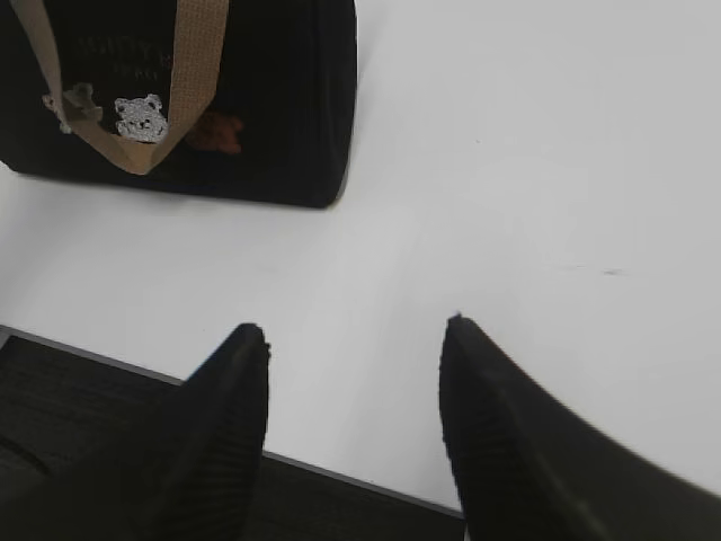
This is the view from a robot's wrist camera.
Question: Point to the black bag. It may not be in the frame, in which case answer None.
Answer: (282, 102)

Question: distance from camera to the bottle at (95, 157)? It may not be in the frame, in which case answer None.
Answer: None

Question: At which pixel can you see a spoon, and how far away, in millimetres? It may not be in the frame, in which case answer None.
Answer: None

